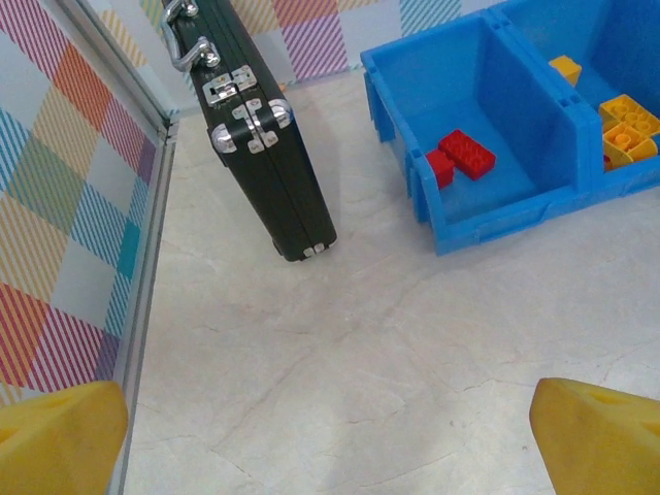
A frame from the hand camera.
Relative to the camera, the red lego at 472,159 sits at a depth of 46.9 centimetres.
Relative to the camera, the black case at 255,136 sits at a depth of 30.1 centimetres.
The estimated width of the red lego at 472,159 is 3.7 centimetres.
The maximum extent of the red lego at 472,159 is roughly 6.6 centimetres.
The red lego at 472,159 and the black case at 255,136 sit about 28.1 centimetres from each other.
